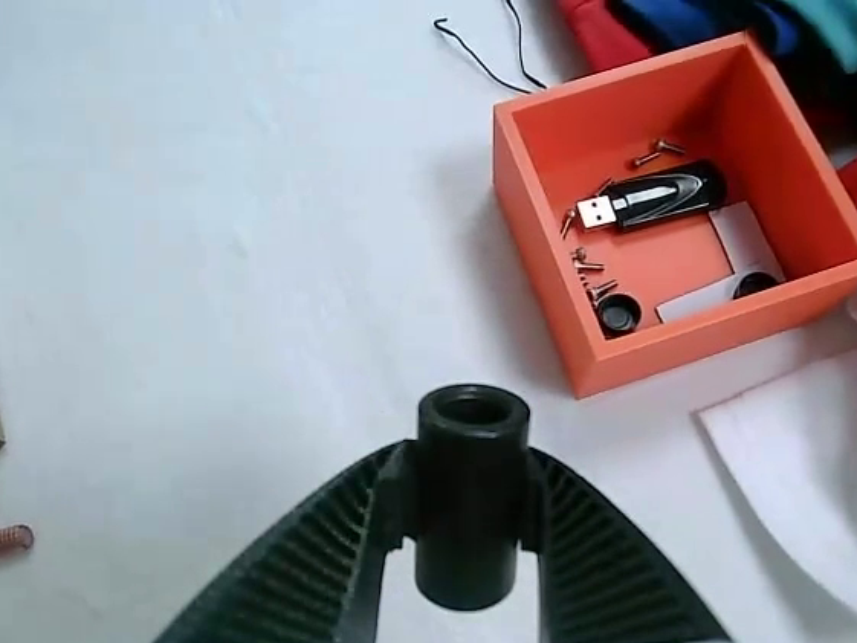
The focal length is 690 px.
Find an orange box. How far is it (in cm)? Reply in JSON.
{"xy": [715, 98], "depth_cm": 27.4}
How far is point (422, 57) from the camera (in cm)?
30.7
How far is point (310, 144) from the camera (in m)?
0.295
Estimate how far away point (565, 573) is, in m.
0.099
